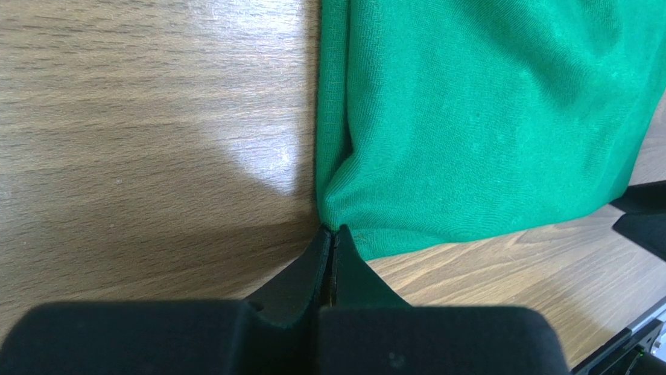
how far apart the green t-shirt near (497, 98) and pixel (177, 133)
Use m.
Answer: Best guess: 0.138 m.
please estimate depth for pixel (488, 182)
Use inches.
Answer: The depth is 7.4 in.
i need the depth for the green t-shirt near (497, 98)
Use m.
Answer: Its depth is about 0.176 m.
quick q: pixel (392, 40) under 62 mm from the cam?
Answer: No.
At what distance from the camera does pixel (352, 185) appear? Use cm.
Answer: Approximately 14.6 cm.
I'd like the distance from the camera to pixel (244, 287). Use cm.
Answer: Maybe 14.2 cm.
